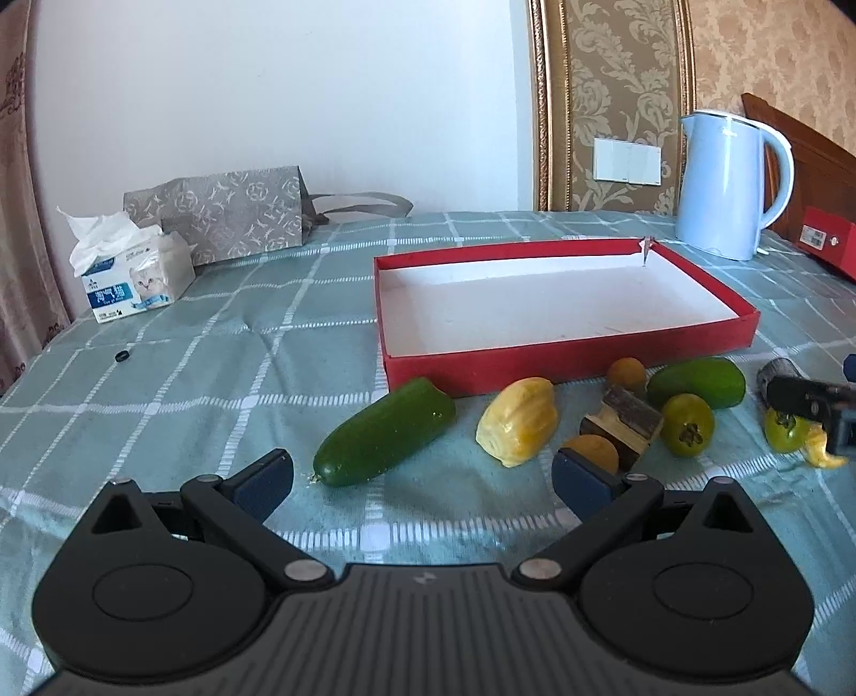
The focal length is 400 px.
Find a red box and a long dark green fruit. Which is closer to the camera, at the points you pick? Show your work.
Red box: pixel (474, 320), depth: about 32.8 cm
Long dark green fruit: pixel (414, 414), depth: about 20.0 cm
Compare the depths: 20.0 < 32.8
Closer to the camera: long dark green fruit
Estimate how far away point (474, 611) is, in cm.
5.1
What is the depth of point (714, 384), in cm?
20.2
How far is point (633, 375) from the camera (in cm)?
22.5
